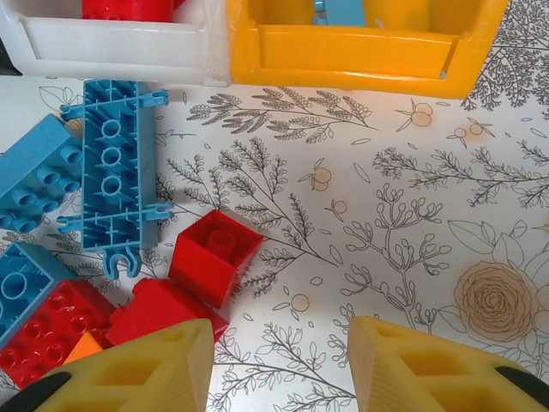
Prompt: Assess: does a 4 centimeters forward motion of the gripper leave the fingertips short of the small red brick at (214, 256)?
Options: Yes | No
Response: Yes

Prompt: When the small red brick at (214, 256) is moved to the long blue plate at (111, 176), is the motion up or down in the image?
Options: down | up
Response: up

Prompt: With the long blue plate at (111, 176) as the reference, is the small red brick at (214, 256) to its left or right in the image?
Options: left | right
Response: right

Prompt: Does pushing the gripper 20 centimeters ahead make its fingertips overshoot the long blue plate at (111, 176)?
Options: No | Yes
Response: Yes

